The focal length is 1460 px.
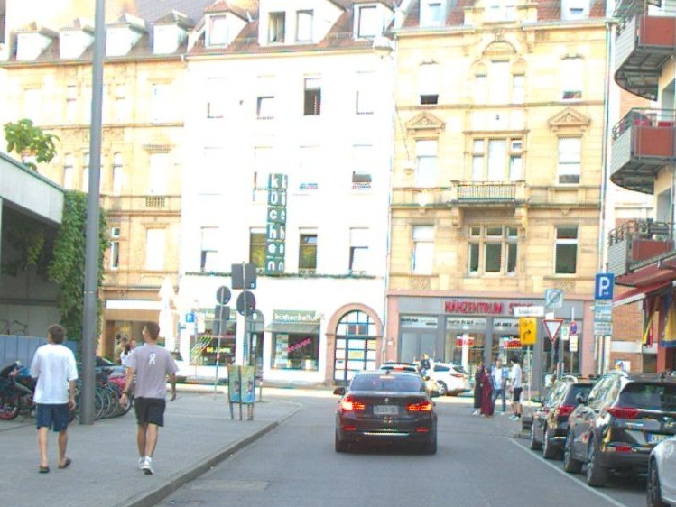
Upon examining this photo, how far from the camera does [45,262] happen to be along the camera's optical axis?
3785 cm

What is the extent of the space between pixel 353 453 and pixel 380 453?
4.05 feet

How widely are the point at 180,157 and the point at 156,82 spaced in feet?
13.3

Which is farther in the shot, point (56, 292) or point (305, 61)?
point (305, 61)

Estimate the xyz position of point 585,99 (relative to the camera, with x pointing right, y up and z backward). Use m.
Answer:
(11.48, 6.80, -67.80)

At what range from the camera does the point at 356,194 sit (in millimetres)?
72487

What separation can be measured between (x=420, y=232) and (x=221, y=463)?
48.8 m

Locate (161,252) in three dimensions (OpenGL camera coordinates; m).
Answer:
(-9.28, 0.02, -77.38)

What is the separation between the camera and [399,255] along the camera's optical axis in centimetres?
7129

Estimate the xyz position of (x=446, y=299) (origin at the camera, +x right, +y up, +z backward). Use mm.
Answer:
(5198, -2084, -69986)

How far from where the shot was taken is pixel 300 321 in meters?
73.3

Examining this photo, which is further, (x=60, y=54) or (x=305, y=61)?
(x=60, y=54)

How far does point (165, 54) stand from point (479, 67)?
1767cm

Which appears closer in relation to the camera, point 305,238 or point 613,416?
point 613,416

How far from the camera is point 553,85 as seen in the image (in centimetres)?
6860

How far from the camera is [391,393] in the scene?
24.9 m

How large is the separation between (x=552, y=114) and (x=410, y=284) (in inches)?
408

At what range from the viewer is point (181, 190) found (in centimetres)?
7693

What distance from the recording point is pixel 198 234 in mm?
76208

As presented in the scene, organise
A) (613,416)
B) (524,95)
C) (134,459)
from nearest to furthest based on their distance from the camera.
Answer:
(613,416)
(134,459)
(524,95)

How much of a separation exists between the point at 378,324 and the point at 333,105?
35.3ft

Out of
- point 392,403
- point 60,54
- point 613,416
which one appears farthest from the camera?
point 60,54

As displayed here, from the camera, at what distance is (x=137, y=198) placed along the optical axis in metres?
78.0
